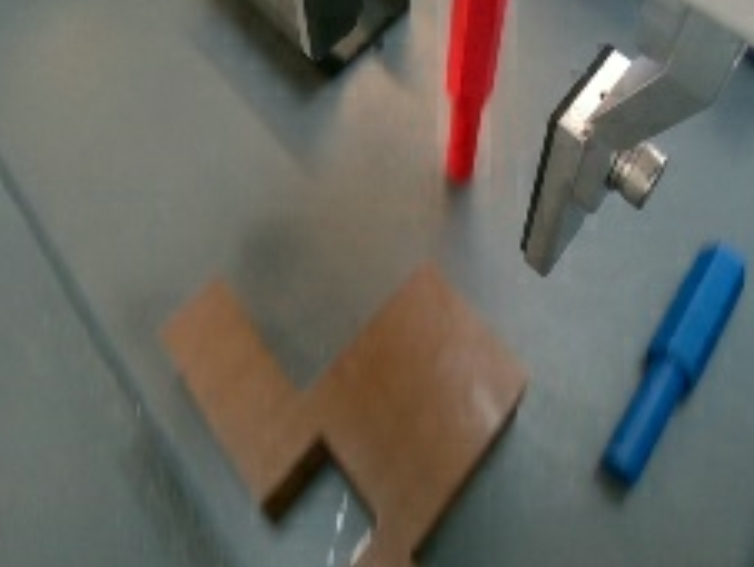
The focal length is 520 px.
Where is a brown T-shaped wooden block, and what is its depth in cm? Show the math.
Pixel: (418, 401)
Edge pixels: (269, 511), (516, 365)
Size in pixels = √((516 − 269)² + (511 − 365)²) = 287 px
Real size ≈ 10.7 cm
Depth = focal length × real size ÷ size in pixels = 520 × 10.7 ÷ 287 = 19.4 cm
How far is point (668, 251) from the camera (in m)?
0.267
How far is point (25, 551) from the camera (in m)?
0.183
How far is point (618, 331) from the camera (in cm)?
24.9
